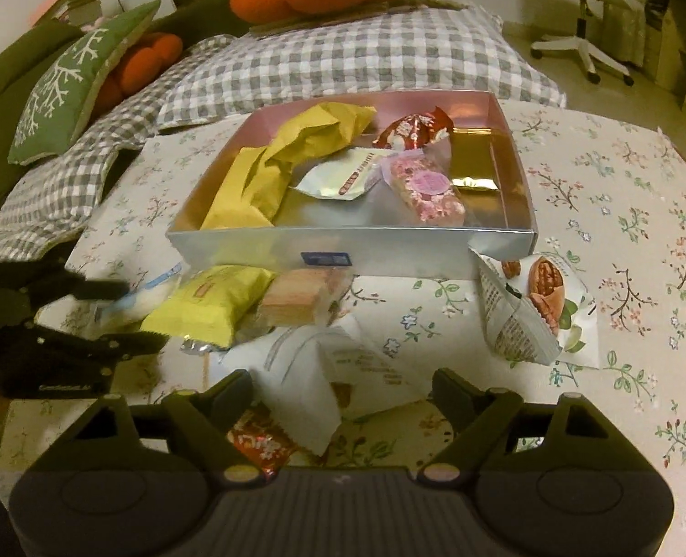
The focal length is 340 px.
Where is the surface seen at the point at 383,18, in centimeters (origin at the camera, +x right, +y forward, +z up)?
(6.6, 43.4, 42.9)

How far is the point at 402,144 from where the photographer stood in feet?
0.920

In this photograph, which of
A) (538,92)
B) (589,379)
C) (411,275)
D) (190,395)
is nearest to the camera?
(190,395)

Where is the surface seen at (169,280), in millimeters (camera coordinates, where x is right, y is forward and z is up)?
(-133, 236, -1)

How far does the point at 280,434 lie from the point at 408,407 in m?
0.068

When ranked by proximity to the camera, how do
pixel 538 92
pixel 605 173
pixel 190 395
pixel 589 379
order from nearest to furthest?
pixel 190 395, pixel 589 379, pixel 605 173, pixel 538 92

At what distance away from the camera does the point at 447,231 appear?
179 mm

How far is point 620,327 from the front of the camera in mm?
164

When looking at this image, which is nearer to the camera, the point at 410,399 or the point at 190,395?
the point at 190,395

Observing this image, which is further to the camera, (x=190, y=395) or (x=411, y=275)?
(x=411, y=275)

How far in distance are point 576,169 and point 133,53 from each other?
0.801 metres

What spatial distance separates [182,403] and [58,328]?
1.047ft

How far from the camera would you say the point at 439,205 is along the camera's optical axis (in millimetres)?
215

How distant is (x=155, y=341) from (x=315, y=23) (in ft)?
1.794

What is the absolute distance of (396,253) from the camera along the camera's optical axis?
0.203 m

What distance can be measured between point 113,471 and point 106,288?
0.801 ft

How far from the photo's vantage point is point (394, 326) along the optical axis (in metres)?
0.200

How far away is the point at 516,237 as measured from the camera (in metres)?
0.169

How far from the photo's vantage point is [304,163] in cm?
30.0

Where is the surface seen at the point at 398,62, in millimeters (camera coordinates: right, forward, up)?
(71, 366, 277)

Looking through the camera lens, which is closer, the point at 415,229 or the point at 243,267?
the point at 415,229

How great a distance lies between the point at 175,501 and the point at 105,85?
0.769m

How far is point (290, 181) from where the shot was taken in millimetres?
293
